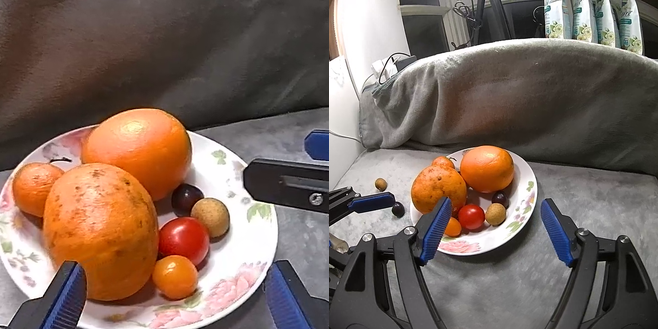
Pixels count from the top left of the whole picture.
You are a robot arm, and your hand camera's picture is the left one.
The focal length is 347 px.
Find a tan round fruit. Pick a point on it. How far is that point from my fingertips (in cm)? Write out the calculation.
Where the fingertips would meet: at (175, 267), depth: about 13.1 cm
Tan round fruit: at (210, 217), depth: about 21.9 cm
Forward = object depth - fingertip depth = 21.9 - 13.1 = 8.8 cm
Right of the fingertips: about 2.2 cm
Down from the fingertips: about -0.9 cm
Distance = sqrt(forward^2 + right^2 + down^2) = sqrt(8.8^2 + 2.2^2 + (-0.9)^2) = 9.1 cm
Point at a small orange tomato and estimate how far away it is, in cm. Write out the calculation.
Position in the image: (175, 278)
Edges: (152, 278), (197, 278)
Apparent size = 197 - 152 = 45 px
Real size: about 2.4 cm
Distance = focal length * real size / apparent size = 347 * 2.4 / 45 = 18.5 cm
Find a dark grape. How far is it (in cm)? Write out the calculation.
Position in the image: (186, 197)
Edges: (174, 213), (194, 186)
Apparent size = sqrt((194 - 174)^2 + (213 - 186)^2) = 34 px
Real size: about 2.4 cm
Distance = focal length * real size / apparent size = 347 * 2.4 / 34 = 24.5 cm
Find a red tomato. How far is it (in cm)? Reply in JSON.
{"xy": [184, 240], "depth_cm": 19.9}
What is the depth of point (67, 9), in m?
0.21
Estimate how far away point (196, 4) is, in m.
0.26
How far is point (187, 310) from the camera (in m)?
0.17
